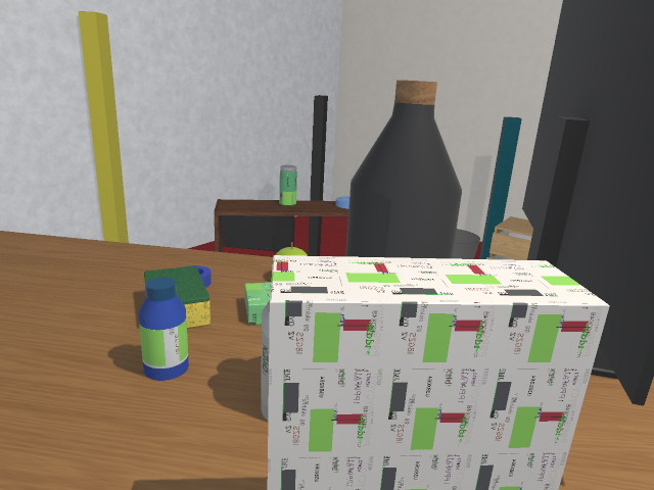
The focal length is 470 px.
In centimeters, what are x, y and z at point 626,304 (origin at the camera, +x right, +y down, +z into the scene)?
(24.1, 4.8, 37.7)

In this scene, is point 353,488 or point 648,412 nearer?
point 353,488

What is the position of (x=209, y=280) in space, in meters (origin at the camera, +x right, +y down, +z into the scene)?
(-0.181, 0.054, 0.724)

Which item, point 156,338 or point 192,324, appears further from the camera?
point 192,324

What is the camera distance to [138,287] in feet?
2.31

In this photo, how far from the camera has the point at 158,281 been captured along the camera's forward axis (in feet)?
1.60

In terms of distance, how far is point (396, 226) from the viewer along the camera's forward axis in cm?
34.2

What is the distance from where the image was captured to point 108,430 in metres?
0.42

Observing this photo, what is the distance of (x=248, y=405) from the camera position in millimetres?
465

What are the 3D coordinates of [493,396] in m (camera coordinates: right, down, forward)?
(0.087, 0.080, 0.246)

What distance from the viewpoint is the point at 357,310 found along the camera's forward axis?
0.731 ft

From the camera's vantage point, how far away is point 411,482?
26.2 centimetres

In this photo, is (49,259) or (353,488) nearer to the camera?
(353,488)

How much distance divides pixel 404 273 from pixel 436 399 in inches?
2.69

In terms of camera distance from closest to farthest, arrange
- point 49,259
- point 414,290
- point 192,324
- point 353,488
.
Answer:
point 414,290
point 353,488
point 192,324
point 49,259

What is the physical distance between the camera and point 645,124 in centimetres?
38.8

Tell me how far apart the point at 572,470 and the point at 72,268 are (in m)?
0.73

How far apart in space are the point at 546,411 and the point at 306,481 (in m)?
0.14

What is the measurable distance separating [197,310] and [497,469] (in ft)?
1.39

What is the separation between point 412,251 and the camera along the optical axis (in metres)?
0.35

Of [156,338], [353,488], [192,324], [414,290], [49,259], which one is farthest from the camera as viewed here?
[49,259]

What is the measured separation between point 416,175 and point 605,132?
276 mm

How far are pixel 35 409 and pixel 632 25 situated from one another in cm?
67.6
